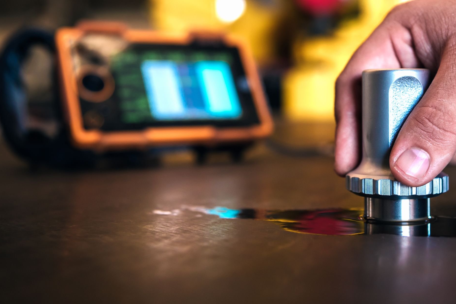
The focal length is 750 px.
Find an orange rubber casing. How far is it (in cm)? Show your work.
Pixel: (156, 131)
Endpoints: (61, 79), (270, 117)
Size in the image = √((270 − 61)² + (117 − 79)²) = 212 px
True size ≈ 19.3 cm
Depth = focal length × true size ÷ size in the image = 750 × 19.3 ÷ 212 = 68.3 cm
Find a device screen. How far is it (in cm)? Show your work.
Pixel: (174, 88)
Endpoints: (81, 100), (247, 83)
Size in the image = √((247 − 81)² + (100 − 83)²) = 167 px
True size ≈ 15.8 cm
Depth = focal length × true size ÷ size in the image = 750 × 15.8 ÷ 167 = 71.0 cm
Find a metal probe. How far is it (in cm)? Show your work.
Pixel: (379, 143)
Endpoints: (388, 70), (393, 222)
Size in the image = √((393 − 388)² + (222 − 70)²) = 152 px
True size ≈ 8.3 cm
Depth = focal length × true size ÷ size in the image = 750 × 8.3 ÷ 152 = 41.0 cm
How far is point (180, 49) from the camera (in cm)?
73.6
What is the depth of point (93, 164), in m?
0.67
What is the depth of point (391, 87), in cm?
40.8
